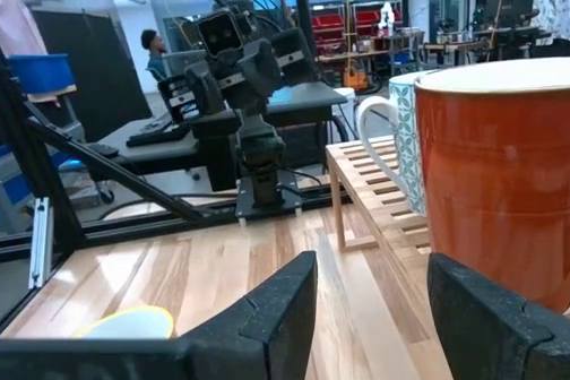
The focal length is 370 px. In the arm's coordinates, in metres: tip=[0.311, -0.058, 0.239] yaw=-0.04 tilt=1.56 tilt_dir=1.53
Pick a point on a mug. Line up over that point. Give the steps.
Mug: at (527, 120)
Spot straight below the gripper: below the image
Gap right in the image ≈ 0.066 m
Gap up in the image ≈ 0.051 m
Image right, in the arm's axes = (cos(yaw), sin(yaw)) = (cos(-0.04), sin(-0.04)) = (0.999, -0.040)
Image up, in the arm's axes = (-sin(yaw), cos(yaw)) = (0.040, 0.999)
Move = gap right × image right + gap up × image up = 0.066 × (0.999, -0.040) + 0.051 × (0.040, 0.999) = (0.068, 0.048) m
Target = tip + move = (0.311, -0.058) + (0.068, 0.048) = (0.379, -0.010) m
Distance to move = √(0.068² + 0.048²) = 0.083 m
Already lined up (within 0.02 m)? 0.083 ≥ 0.02, so no
